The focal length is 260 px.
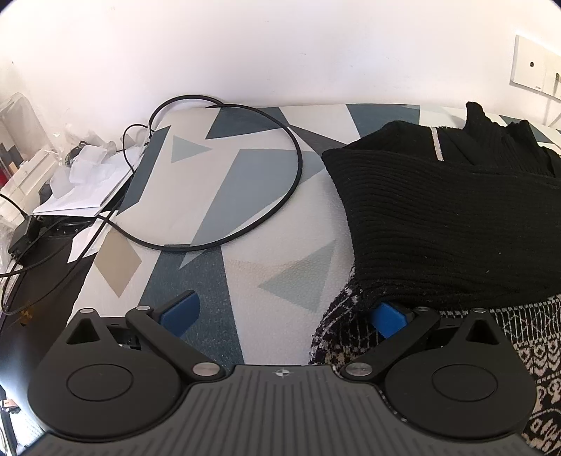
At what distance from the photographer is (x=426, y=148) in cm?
21.5

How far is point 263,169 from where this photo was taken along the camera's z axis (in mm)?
251

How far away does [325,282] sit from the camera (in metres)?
0.165

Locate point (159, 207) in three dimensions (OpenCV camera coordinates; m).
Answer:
(-0.124, -0.024, 0.244)

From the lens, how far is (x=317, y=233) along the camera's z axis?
191mm

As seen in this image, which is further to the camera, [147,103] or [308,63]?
[147,103]

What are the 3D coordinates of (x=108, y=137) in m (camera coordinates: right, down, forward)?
(-0.324, -0.177, 0.388)

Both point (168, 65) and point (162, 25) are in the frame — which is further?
point (168, 65)

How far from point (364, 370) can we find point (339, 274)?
0.108 metres

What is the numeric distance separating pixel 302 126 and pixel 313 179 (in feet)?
0.334

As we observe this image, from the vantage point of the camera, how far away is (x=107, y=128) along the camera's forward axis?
376 millimetres

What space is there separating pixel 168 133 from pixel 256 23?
19.0cm

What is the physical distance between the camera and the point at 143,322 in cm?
8.1

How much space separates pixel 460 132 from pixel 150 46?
1.392 ft

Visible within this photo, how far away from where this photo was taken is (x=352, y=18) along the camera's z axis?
235 mm

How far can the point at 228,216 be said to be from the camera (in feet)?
0.719

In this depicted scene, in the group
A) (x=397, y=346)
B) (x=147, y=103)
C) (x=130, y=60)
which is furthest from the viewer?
(x=147, y=103)

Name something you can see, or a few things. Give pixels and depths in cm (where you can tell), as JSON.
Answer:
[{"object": "sweater", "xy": [455, 224]}, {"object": "table", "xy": [245, 218], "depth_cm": 21.4}]
